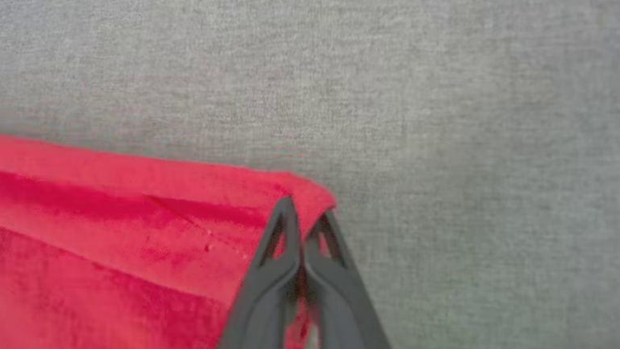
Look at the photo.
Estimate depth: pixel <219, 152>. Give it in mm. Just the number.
158
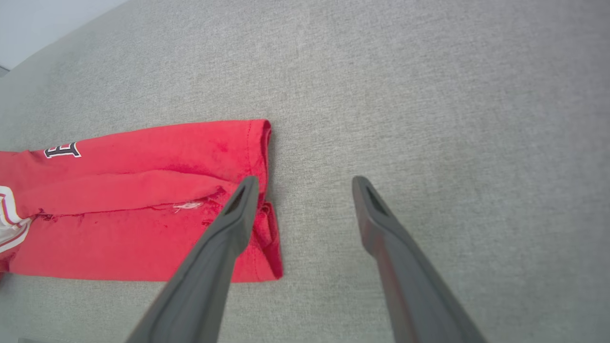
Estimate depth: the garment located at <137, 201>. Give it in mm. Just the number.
209
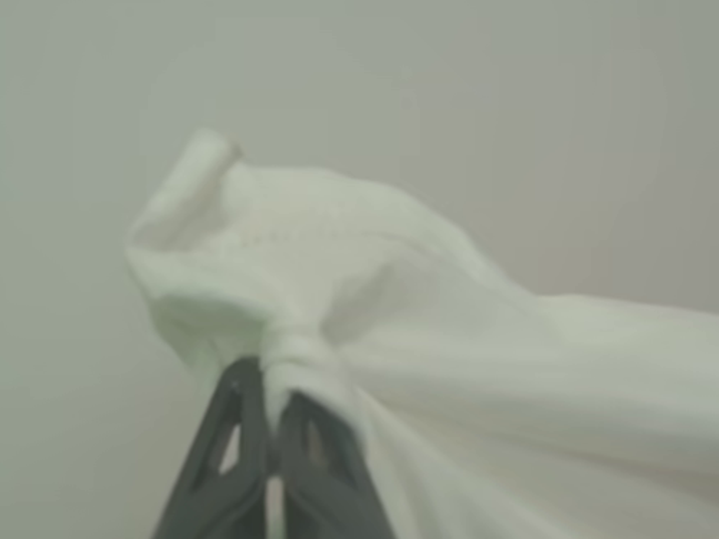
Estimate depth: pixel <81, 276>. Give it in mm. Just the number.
285
